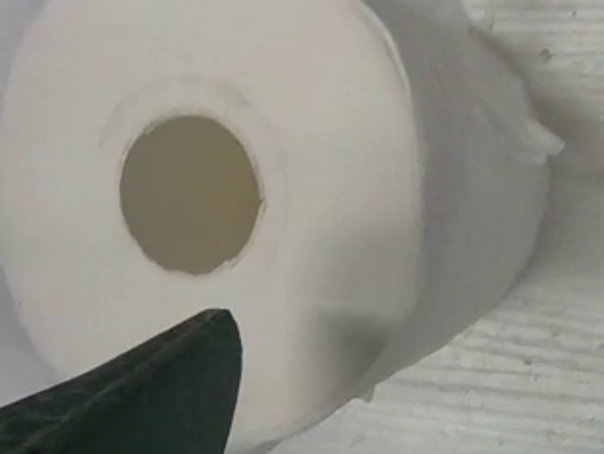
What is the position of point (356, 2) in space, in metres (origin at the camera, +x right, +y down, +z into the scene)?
(0.011, -0.044, 0.167)

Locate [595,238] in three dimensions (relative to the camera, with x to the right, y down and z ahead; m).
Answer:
(0.088, 0.004, 0.242)

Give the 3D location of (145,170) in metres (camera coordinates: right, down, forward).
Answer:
(-0.032, -0.012, 0.194)

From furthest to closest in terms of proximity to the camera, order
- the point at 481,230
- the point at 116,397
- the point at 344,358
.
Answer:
the point at 481,230 > the point at 344,358 > the point at 116,397

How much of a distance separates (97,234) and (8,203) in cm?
2.6

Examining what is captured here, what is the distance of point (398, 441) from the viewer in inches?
11.05

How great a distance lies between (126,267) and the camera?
0.652ft

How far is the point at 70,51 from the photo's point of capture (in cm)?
20.1

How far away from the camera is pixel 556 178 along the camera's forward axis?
0.247 m

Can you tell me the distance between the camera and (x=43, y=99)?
20.6 cm

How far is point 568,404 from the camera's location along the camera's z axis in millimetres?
250

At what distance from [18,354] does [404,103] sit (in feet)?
0.809

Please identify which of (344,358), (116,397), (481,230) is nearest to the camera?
(116,397)

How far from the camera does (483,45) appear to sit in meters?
0.248

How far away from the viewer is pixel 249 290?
18.3cm

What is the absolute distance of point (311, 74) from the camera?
17.2 centimetres

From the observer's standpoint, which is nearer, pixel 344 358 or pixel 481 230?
pixel 344 358

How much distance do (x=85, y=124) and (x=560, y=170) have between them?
13.3 cm

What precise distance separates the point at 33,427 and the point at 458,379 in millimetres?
189

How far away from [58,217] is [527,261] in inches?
5.15

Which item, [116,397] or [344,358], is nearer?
[116,397]

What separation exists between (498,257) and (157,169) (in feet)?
0.297
